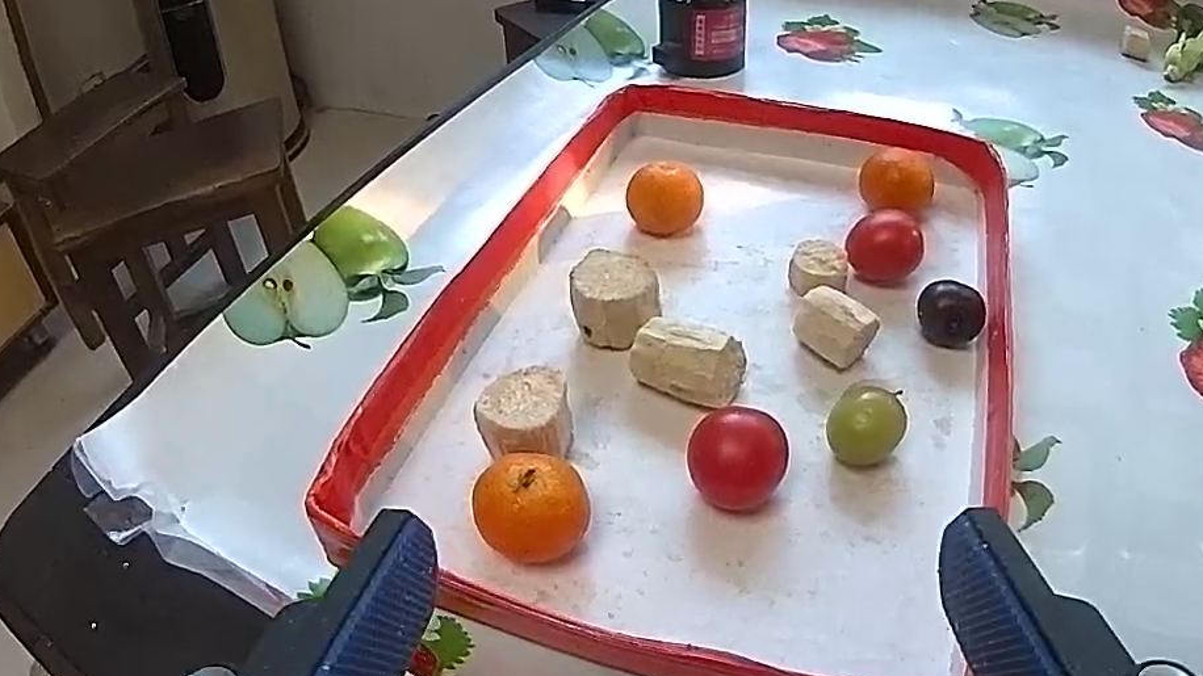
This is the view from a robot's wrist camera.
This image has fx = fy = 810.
Query: How wide does the hand have to open to take the smaller tomato at column 737, row 453 in millimetres? Answer in JSON.
Result: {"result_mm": 31}
Query: How far is the red-rimmed white tray from me, looking through this camera in millimetres? Answer in JSON.
Result: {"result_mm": 230}
Query: Any idea how far the smaller tomato at column 737, row 453 is from the red-rimmed white tray at column 809, row 607 in millimetres? Answer in JSON.
Result: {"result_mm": 52}
